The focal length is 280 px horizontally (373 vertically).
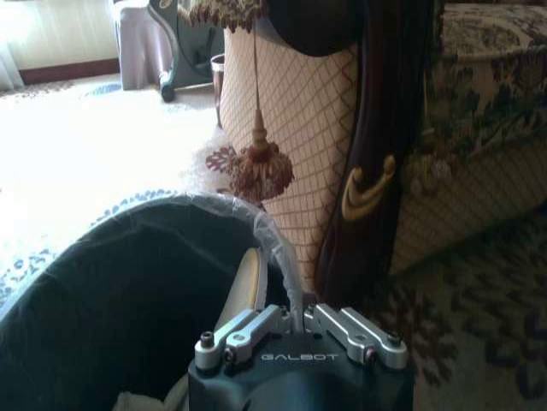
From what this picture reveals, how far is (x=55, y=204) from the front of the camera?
41.71 inches

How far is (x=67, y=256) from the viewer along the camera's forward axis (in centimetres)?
21.7

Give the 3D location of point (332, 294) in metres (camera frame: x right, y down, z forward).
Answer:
(0.118, 0.133, 0.599)

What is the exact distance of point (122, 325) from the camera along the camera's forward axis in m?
0.245

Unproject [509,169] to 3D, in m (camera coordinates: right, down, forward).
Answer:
(0.585, -0.078, 0.705)

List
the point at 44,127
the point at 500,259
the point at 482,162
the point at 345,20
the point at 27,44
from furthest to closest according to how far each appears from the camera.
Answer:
the point at 27,44 > the point at 44,127 > the point at 500,259 > the point at 482,162 > the point at 345,20

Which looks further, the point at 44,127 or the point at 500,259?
the point at 44,127

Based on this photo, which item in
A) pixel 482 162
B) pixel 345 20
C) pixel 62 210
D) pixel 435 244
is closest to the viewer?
pixel 345 20

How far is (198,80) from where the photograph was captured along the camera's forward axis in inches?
77.94

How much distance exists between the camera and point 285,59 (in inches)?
24.45

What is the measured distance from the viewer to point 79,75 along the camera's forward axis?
2.422 m

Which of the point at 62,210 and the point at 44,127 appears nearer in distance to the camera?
the point at 62,210

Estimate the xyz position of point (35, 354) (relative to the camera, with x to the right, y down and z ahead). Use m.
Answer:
(-0.168, 0.074, 0.193)

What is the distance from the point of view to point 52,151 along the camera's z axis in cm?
138.0

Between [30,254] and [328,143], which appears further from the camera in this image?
[30,254]

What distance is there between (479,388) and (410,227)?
0.874ft

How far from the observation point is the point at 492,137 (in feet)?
1.803

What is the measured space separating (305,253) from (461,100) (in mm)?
355

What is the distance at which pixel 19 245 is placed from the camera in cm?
90.3

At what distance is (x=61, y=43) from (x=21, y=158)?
141.1cm

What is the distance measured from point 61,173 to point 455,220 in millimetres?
1498

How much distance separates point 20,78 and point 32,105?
59.9 centimetres

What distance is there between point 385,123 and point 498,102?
23.1 centimetres
